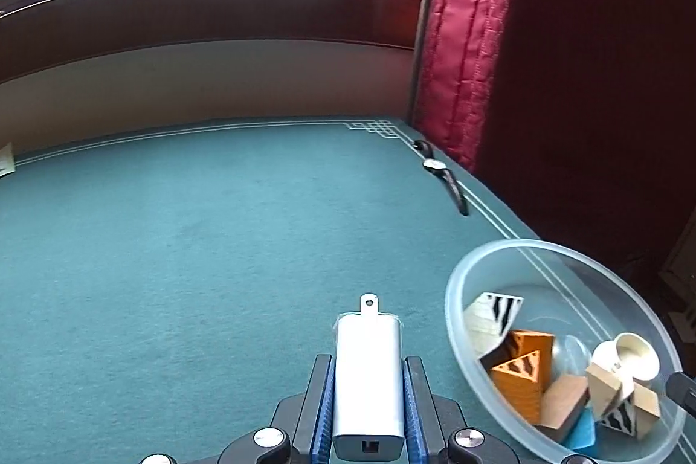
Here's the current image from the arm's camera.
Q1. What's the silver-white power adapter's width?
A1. 20 millimetres

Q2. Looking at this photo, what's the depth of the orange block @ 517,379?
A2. 197 millimetres

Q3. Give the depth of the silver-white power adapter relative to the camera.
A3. 99 millimetres

